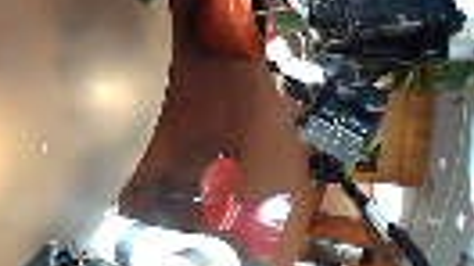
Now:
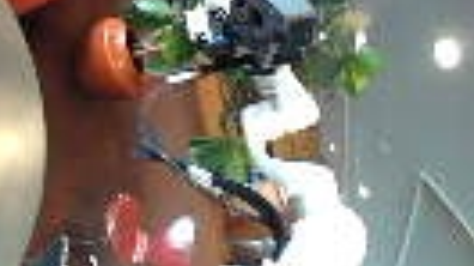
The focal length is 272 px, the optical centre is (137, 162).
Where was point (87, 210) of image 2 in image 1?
[185, 166]
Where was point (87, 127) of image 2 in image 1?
[199, 82]
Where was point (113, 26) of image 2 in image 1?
out of view
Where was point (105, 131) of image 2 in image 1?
[216, 90]
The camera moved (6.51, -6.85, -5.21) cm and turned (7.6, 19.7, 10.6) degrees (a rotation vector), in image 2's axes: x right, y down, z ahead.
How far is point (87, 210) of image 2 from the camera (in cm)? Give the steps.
In image 1: (185, 166)
Lens distortion: small
Without the rotation = (185, 166) rotated by (-7.6, -19.7, -10.6) degrees = (94, 202)
Disparity in y = 202 − 210 = -8 px, too small to triangulate
Estimated depth ≈ 204.8 cm
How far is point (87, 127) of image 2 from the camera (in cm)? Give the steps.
In image 1: (199, 82)
Lens distortion: small
Without the rotation = (199, 82) rotated by (-7.6, -19.7, -10.6) degrees = (92, 120)
Disparity in y = 120 − 127 = -7 px, too small to triangulate
Estimated depth ≈ 219.8 cm
